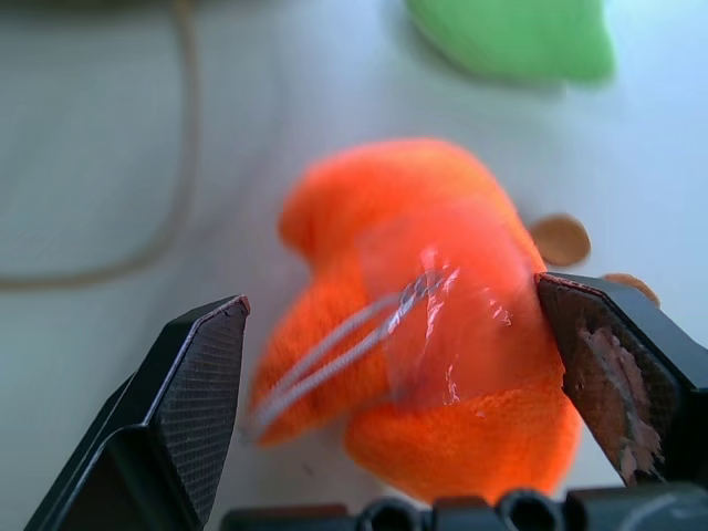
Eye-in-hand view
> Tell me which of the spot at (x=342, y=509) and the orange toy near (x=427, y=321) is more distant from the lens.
orange toy near (x=427, y=321)
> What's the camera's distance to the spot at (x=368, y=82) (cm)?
19.0
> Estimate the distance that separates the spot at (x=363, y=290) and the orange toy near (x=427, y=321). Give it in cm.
1.5
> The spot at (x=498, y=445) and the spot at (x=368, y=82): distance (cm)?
15.5
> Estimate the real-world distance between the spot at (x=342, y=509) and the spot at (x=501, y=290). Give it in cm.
5.8
